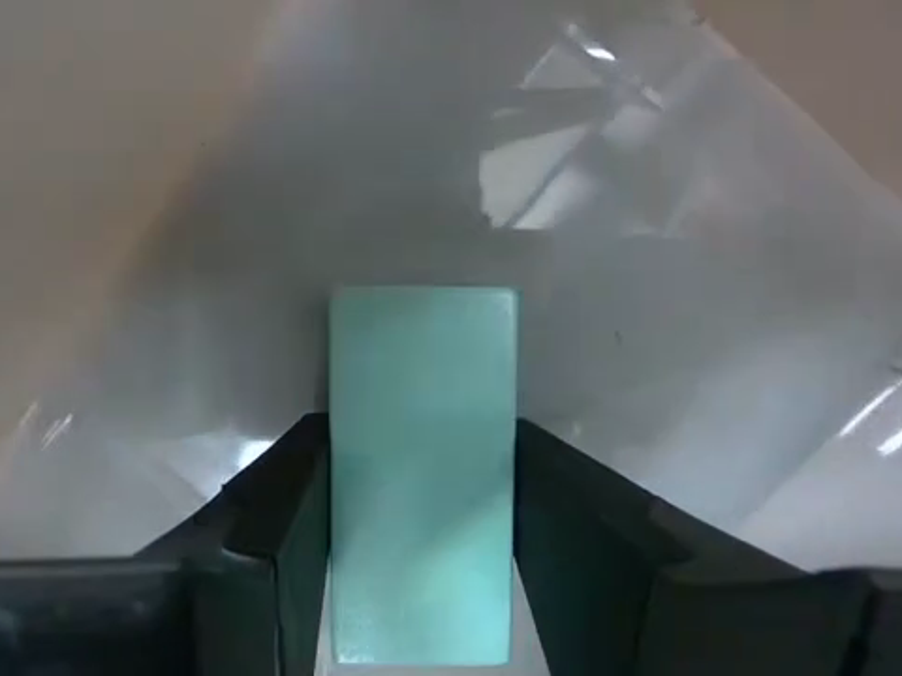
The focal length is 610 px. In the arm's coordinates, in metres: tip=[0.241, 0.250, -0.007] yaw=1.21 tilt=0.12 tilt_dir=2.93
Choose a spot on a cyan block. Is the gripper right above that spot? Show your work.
Cyan block: at (421, 451)
Spot straight below the gripper: (434, 449)
Error right in the image ≈ -0.002 m
Error up in the image ≈ 0.006 m
Image right, in the arm's axes = (cos(yaw), sin(yaw)) = (cos(1.21), sin(1.21)) = (0.353, 0.936)
Image up, in the arm's axes = (-sin(yaw), cos(yaw)) = (-0.936, 0.353)
Move = error right * image right + error up * image up = -0.002 * (0.353, 0.936) + 0.006 * (-0.936, 0.353) = (-0.006, 0.000) m
Target = tip + move = (0.241, 0.250) + (-0.006, 0.000) = (0.235, 0.250) m
Length of the move = sqrt((-0.006)^2 + 0.000^2) = 0.006 m
Lined up (within 0.02 m)? 0.006 < 0.02, so yes
